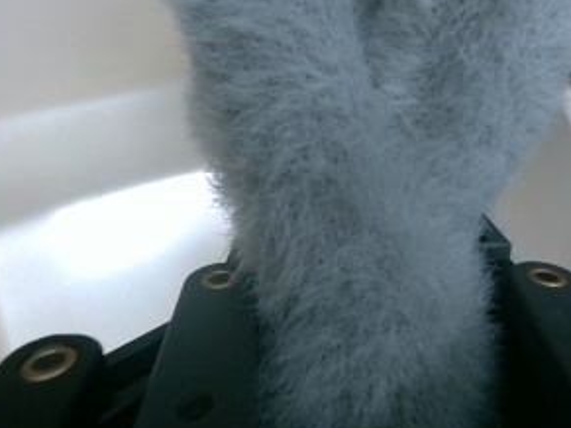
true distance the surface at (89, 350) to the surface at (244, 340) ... 2.2 centimeters
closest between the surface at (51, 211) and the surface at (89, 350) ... the surface at (89, 350)
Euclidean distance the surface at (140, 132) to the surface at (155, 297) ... 9.2 centimeters
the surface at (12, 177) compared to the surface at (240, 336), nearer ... the surface at (240, 336)
